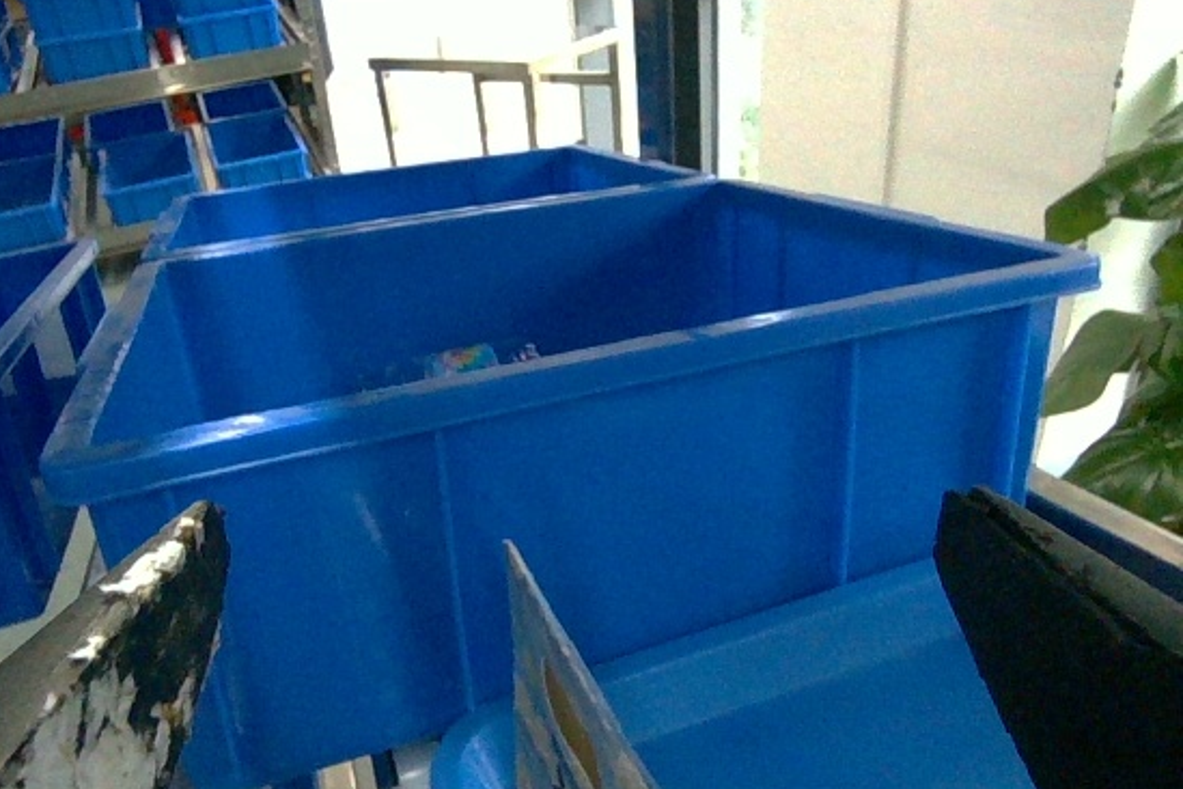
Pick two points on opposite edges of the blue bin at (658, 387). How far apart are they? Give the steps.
Physical size ≈ 45.4 cm
Edge pixels: (107, 555), (1091, 256)
Size in pixels = √((1091 - 107)² + (555 - 256)²) = 1028 px
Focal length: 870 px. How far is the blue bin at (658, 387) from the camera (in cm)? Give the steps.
Depth = focal length · physical size / size in pixels = 870 · 45.4 / 1028 = 38.4 cm
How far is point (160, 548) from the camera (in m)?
0.086
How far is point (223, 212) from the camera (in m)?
0.905
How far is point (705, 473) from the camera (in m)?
0.381
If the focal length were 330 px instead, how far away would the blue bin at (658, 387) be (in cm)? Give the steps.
Depth = focal length · physical size / size in pixels = 330 · 45.4 / 1028 = 14.6 cm
